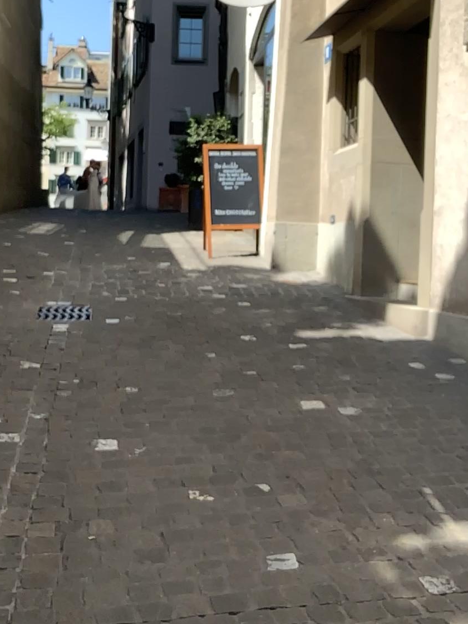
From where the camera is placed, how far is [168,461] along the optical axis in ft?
11.6

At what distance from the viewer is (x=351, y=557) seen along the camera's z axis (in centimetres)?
279

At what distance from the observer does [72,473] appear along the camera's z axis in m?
3.38

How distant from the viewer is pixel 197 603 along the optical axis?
2.51m

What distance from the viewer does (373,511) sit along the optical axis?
123 inches

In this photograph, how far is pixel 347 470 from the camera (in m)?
3.49

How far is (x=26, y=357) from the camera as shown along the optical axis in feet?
16.1

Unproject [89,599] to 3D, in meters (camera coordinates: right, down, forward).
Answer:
(-0.40, 0.78, 2.52)

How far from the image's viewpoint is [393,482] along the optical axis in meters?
3.38

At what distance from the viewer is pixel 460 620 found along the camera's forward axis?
246 centimetres
